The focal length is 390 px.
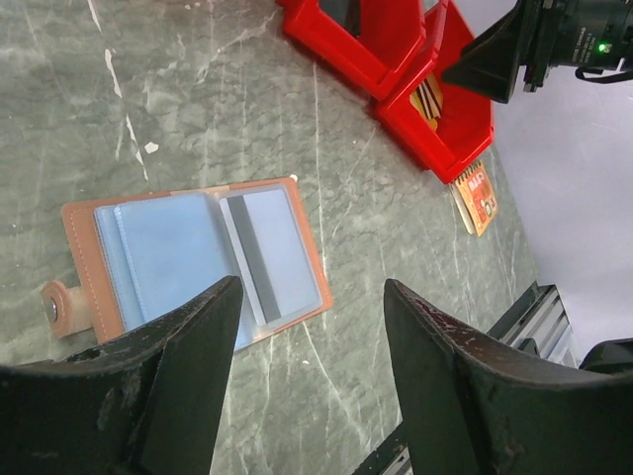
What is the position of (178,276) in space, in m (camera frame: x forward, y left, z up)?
(0.215, 0.076, -0.020)

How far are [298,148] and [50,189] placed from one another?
182 mm

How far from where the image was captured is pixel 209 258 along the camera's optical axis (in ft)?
0.754

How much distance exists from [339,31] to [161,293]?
25.8 centimetres

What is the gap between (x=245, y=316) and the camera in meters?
0.239

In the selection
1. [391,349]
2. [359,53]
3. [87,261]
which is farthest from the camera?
[359,53]

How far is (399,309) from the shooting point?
12.8 cm

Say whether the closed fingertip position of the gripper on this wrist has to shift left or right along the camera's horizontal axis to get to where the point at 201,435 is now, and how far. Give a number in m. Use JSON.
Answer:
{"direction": "left", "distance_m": 0.032}

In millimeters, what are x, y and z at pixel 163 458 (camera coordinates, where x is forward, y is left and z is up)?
(80, 32, -46)

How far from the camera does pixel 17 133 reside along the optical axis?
190mm

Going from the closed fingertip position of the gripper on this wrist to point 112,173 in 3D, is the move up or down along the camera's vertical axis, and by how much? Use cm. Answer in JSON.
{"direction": "up", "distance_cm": 5.6}

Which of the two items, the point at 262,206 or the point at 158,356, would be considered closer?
the point at 158,356

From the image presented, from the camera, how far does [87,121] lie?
0.214m

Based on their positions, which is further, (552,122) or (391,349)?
(552,122)

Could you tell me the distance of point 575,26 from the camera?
0.326m

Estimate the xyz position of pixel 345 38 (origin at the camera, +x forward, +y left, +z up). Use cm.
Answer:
(33.0, -2.6, 17.3)

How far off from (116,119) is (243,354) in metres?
0.161

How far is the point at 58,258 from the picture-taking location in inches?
7.44

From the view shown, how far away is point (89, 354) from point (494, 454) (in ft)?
0.257

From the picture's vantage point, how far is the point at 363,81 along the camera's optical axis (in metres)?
0.361

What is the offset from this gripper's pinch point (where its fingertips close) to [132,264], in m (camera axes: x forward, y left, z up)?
(0.051, 0.097, 0.006)

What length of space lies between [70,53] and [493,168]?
579 mm

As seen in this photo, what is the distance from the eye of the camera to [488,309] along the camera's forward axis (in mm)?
486

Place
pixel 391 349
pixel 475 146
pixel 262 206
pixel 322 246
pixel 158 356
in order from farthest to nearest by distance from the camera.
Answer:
pixel 475 146
pixel 322 246
pixel 262 206
pixel 391 349
pixel 158 356

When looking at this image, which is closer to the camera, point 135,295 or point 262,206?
point 135,295

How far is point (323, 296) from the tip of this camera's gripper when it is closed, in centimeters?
14.5

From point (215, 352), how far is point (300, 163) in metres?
0.225
